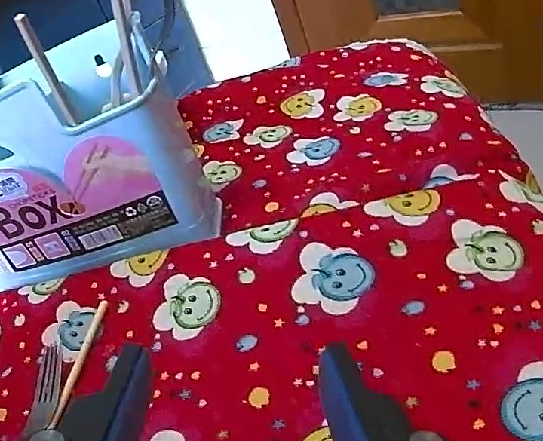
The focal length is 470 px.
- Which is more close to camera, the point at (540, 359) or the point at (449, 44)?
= point at (540, 359)
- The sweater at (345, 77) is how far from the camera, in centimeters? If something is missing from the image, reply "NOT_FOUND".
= NOT_FOUND
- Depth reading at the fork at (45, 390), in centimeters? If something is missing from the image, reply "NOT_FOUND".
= 21.1
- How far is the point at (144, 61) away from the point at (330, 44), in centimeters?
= 125.5
